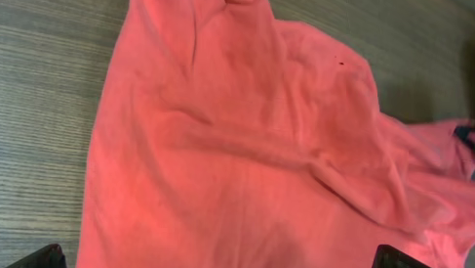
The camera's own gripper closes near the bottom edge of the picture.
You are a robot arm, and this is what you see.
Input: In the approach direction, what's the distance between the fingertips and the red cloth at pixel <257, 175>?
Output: about 17.6 cm
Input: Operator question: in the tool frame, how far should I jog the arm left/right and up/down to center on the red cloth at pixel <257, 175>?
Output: right 3.2 cm / down 7.6 cm
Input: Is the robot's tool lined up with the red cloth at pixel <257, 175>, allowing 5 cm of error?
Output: no
